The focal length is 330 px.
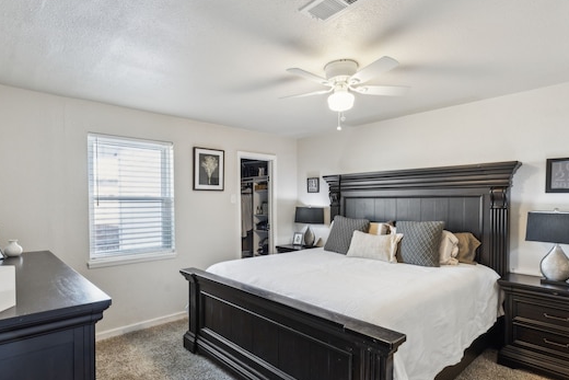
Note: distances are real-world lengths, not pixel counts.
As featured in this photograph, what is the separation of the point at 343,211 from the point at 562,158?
7.65 ft

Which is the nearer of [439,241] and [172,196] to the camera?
[439,241]

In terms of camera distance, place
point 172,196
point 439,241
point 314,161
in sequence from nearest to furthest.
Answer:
point 439,241 → point 172,196 → point 314,161

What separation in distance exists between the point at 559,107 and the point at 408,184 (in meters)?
1.45

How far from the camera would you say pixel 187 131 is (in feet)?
13.1

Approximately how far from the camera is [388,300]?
6.58 ft

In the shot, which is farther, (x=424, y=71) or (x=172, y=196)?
(x=172, y=196)

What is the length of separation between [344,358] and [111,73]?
8.59 feet

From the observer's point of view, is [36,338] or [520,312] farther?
[520,312]

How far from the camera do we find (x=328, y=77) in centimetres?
243

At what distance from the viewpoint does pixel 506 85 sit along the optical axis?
9.80 ft

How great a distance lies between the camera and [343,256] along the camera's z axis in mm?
3533

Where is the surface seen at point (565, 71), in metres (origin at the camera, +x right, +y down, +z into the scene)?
(2.20, -0.92, 2.68)

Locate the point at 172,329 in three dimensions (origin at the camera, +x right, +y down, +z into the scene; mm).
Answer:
(-1216, 1506, 3499)

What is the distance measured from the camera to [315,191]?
5.01 m

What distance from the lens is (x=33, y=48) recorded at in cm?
216

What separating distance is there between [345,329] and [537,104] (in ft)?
9.30

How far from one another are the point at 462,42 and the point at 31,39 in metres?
2.71

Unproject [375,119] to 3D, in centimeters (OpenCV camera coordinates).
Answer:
(114, -87, 420)

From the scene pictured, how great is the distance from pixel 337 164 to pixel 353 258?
5.73 feet

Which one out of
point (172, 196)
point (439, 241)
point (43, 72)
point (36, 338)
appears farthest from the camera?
point (172, 196)

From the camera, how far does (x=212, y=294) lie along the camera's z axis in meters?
2.75

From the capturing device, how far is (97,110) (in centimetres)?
332
